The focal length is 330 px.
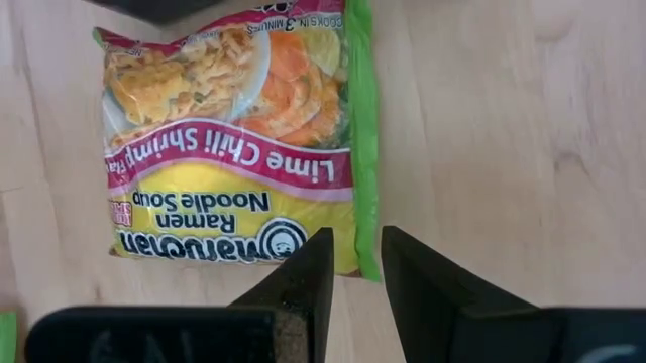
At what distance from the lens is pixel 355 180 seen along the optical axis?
13.3 centimetres

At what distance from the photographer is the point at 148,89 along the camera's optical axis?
0.142 meters

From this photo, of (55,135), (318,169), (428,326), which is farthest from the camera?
(55,135)

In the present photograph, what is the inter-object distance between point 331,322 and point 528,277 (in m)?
0.090

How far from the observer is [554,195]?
131mm

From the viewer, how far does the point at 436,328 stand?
0.214ft

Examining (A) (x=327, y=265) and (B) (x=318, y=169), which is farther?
(B) (x=318, y=169)

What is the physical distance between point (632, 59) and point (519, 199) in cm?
6.4

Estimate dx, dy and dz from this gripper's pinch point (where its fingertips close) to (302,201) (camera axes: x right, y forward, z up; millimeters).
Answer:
(-19, 22, 12)

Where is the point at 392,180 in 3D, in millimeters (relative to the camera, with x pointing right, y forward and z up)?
(31, 149, 2)

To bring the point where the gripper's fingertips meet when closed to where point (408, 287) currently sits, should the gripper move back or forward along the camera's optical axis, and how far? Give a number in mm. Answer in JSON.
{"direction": "back", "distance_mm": 29}

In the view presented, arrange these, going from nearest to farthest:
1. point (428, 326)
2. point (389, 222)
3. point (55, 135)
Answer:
point (428, 326) → point (389, 222) → point (55, 135)

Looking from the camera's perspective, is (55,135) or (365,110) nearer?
(365,110)

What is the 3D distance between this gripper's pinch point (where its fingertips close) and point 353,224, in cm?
2.7

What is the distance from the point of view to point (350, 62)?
0.412ft

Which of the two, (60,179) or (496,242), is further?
(60,179)

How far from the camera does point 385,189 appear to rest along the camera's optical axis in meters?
0.150

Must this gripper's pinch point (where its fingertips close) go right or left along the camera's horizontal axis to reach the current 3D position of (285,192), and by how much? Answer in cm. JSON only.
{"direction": "left", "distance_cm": 2.6}

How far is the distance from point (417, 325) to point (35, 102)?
26.6 cm

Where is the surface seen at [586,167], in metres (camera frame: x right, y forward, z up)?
(0.103, 0.127, 0.006)

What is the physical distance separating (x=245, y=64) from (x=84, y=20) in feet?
0.470

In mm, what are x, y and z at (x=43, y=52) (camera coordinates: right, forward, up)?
(-180, 209, 85)

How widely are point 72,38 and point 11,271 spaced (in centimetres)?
16.6

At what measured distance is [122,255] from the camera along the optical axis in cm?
16.2

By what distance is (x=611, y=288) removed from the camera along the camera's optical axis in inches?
4.98

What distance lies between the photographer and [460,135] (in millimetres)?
140

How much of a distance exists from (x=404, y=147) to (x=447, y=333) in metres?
0.097
